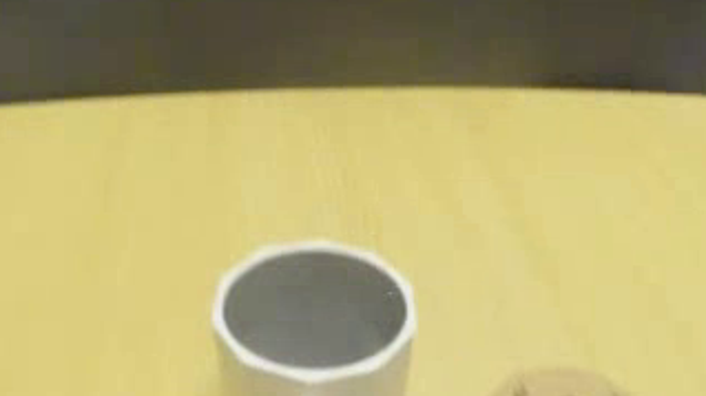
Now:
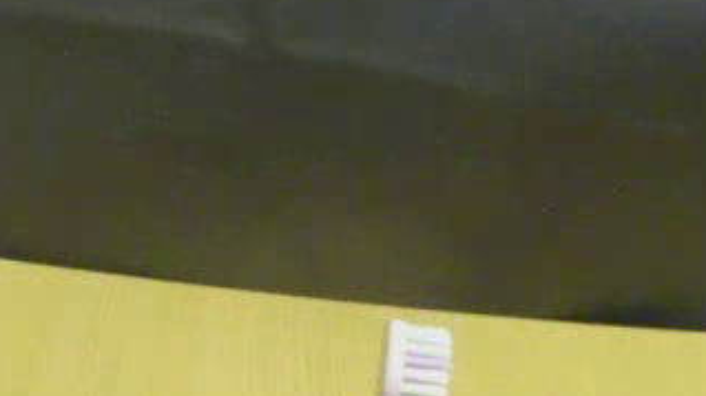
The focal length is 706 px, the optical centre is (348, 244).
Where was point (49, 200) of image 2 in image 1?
[116, 55]
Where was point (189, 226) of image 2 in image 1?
[223, 55]
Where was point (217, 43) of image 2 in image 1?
out of view
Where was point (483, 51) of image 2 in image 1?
out of view
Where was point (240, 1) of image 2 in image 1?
out of view
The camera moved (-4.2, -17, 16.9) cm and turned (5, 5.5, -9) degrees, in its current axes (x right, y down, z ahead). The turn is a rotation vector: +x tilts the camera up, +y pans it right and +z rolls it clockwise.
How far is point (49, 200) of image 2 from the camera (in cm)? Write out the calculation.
In image 1: (116, 55)
Lens distortion: too large to triangulate
Estimated depth ≈ 52.9 cm
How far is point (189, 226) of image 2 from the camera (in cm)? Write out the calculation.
In image 1: (223, 55)
Lens distortion: too large to triangulate
Estimated depth ≈ 54.5 cm
